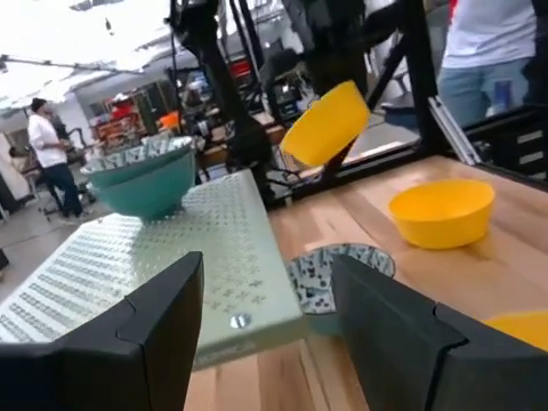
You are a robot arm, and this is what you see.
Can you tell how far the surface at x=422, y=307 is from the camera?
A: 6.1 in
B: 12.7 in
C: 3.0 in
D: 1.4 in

C: 3.0 in

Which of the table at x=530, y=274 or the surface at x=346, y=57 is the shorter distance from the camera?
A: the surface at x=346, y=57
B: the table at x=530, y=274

B: the table at x=530, y=274

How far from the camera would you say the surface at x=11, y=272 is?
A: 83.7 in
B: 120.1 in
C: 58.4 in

B: 120.1 in

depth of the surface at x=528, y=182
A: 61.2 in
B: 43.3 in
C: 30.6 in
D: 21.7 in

D: 21.7 in

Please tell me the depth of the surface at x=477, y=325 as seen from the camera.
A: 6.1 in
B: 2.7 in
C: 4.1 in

B: 2.7 in

